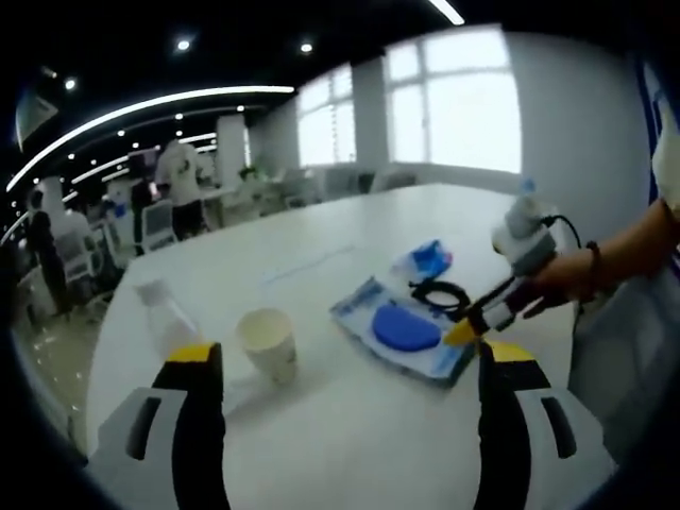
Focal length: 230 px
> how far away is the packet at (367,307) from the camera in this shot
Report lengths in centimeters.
35 cm
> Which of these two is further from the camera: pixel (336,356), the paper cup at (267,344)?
pixel (336,356)
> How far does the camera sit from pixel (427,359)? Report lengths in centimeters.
24 cm
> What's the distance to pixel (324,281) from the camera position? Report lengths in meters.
0.46 m
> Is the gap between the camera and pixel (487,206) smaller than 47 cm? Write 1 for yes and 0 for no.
0
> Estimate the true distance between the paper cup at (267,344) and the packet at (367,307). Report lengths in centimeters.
19 cm
